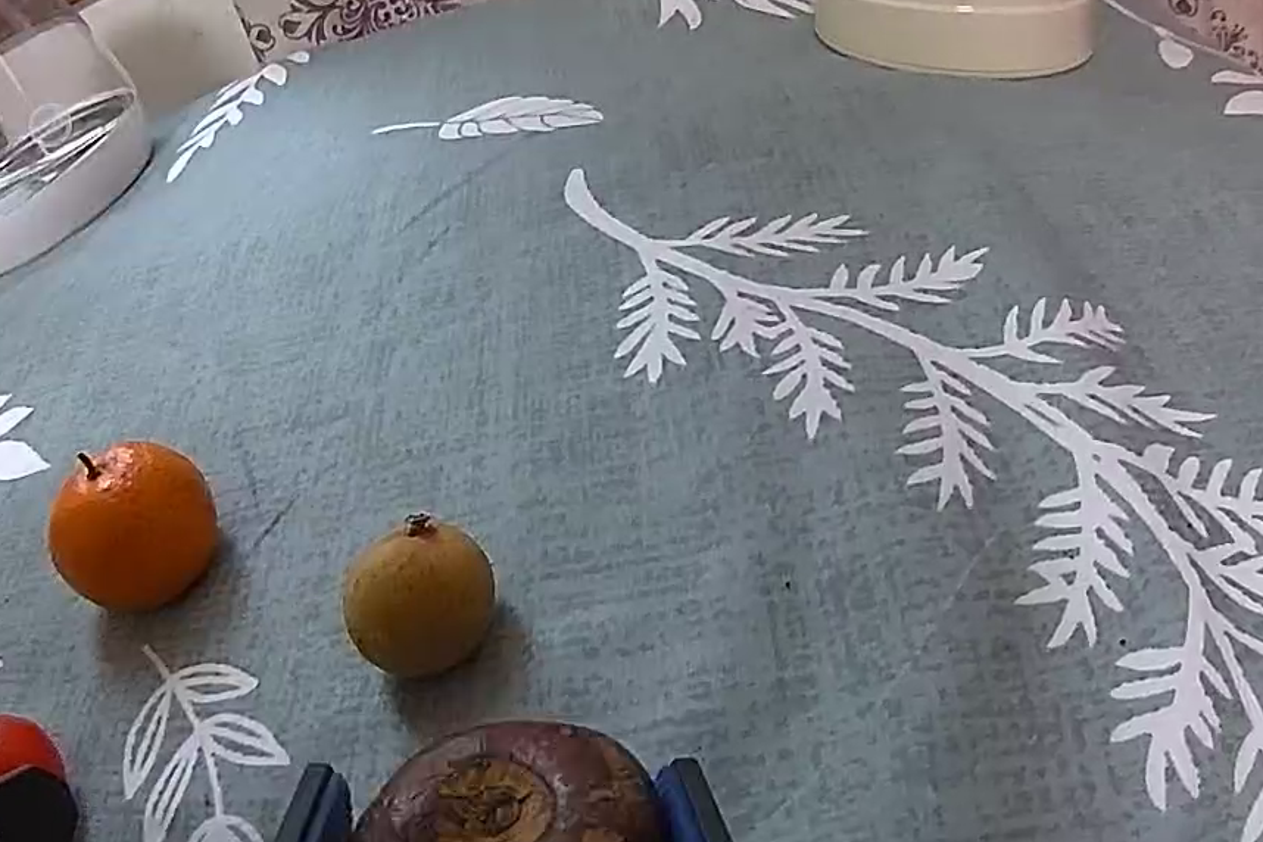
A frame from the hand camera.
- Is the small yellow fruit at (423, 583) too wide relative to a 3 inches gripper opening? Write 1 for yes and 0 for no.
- 0
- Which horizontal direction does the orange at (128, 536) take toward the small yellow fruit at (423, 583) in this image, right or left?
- Right.
